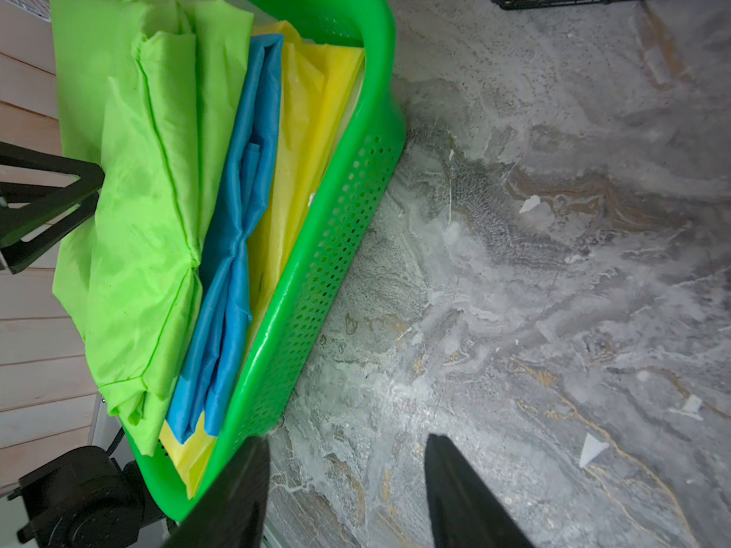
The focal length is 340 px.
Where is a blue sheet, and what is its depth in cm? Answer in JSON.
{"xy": [232, 258], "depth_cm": 19.2}
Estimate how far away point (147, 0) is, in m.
0.180
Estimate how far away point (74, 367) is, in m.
0.564
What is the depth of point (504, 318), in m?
0.215
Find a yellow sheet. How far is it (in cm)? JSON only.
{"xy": [304, 122], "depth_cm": 19.3}
